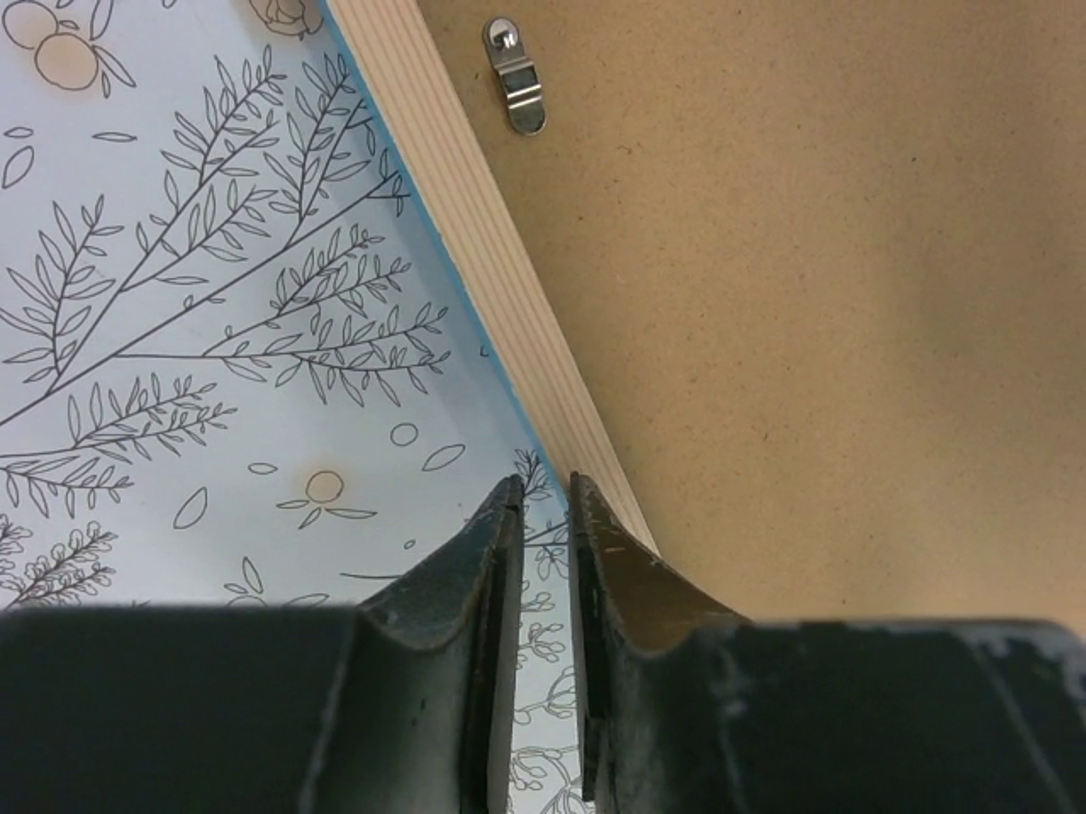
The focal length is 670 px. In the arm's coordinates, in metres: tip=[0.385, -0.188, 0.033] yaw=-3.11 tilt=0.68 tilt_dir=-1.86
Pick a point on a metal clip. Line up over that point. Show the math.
Metal clip: at (518, 77)
Going straight down, the gripper lands at: (524, 467)
Gap right in the image ≈ -0.003 m
Gap up in the image ≈ 0.088 m
Image right, in the arm's axes = (cos(yaw), sin(yaw)) = (cos(-3.11), sin(-3.11)) = (-1.000, -0.032)
Image up, in the arm's axes = (-sin(yaw), cos(yaw)) = (0.032, -1.000)
Move = gap right × image right + gap up × image up = -0.003 × (-1.000, -0.032) + 0.088 × (0.032, -1.000) = (0.006, -0.088) m
Target = tip + move = (0.385, -0.188) + (0.006, -0.088) = (0.391, -0.276) m
Length of the move = √(0.006² + (-0.088)²) = 0.088 m
Lined up before the move (within 0.02 m)? 0.088 ≥ 0.02, so no
